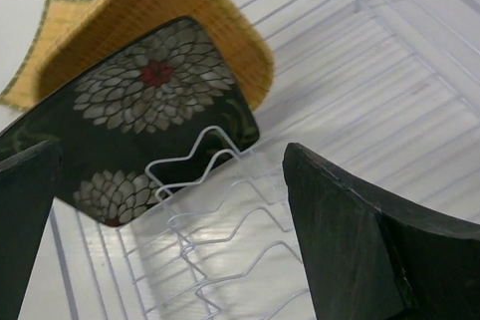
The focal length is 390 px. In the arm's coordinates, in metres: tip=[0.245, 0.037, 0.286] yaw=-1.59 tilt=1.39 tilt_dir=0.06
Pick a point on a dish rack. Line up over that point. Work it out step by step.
Dish rack: pixel (382, 89)
Spot straight below the gripper: (290, 248)
Error right in the picture: about 0.112 m
Error up in the picture: about 0.150 m
Picture right, in the arm's axes = (cos(yaw), sin(yaw)) = (cos(-1.59), sin(-1.59)) = (-0.019, -1.000)
Picture up, in the arm's axes = (-sin(yaw), cos(yaw)) = (1.000, -0.019)
Move = error right * picture right + error up * picture up = 0.112 * (-0.019, -1.000) + 0.150 * (1.000, -0.019) = (0.148, -0.115) m
Target = tip + move = (0.245, 0.037) + (0.148, -0.115) = (0.393, -0.078) m
Distance to move = sqrt(0.148^2 + (-0.115)^2) = 0.187 m
Lined up already (within 0.02 m)? 0.187 >= 0.02, so no
